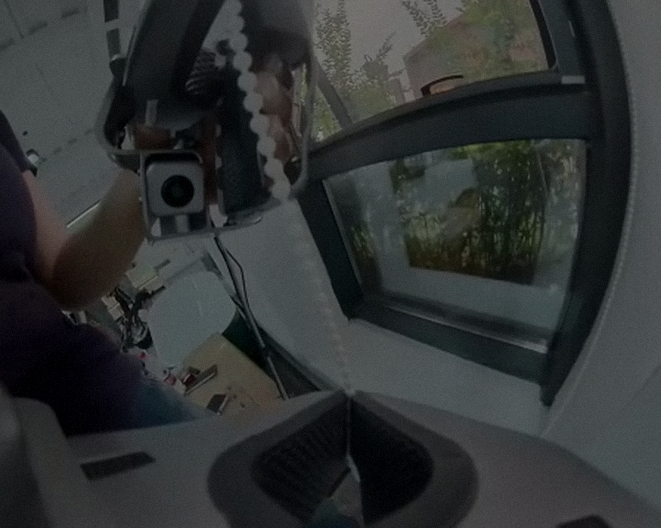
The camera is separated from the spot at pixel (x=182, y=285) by 1722 mm.
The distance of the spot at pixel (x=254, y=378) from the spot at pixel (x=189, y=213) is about 786 mm.
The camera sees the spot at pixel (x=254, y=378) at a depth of 737 mm.
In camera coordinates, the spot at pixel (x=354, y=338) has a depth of 832 mm.
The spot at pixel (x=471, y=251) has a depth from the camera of 609 mm.
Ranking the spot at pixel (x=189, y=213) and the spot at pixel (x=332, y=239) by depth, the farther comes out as the spot at pixel (x=332, y=239).
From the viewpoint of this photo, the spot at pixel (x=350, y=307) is 931 mm away.
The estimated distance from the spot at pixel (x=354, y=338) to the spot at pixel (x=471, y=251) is 528 mm.
